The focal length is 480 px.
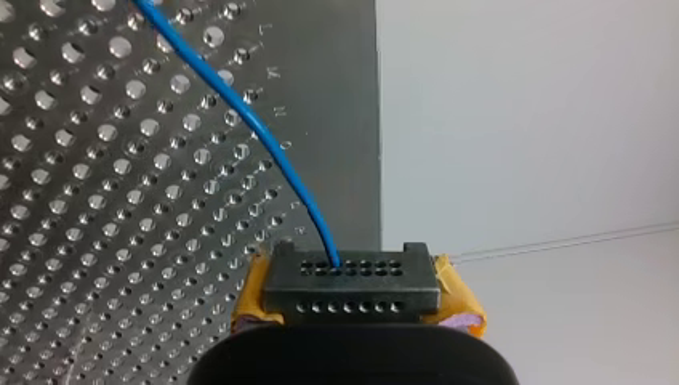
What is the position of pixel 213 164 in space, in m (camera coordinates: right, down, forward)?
(-0.067, -0.022, 0.251)

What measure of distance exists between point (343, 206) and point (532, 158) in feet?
2.771

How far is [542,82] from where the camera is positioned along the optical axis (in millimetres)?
884

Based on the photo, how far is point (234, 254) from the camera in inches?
11.52

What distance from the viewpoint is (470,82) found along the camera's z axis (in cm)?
85.7

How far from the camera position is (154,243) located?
279mm

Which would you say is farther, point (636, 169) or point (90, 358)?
point (636, 169)

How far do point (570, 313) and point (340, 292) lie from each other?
1.181m

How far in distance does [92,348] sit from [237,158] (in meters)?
0.187

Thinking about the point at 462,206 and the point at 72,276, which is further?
the point at 462,206

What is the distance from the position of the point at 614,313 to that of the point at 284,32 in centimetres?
117.7

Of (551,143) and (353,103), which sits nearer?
(353,103)

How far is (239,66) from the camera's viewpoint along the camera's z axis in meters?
0.220

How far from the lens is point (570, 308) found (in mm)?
1143

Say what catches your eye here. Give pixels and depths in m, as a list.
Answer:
- black connector block (353, 276): 0.114 m

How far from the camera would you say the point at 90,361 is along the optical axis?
0.340m

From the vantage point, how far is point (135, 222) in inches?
10.55

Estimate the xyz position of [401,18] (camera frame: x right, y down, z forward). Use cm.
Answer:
(9.3, -29.3, 75.5)
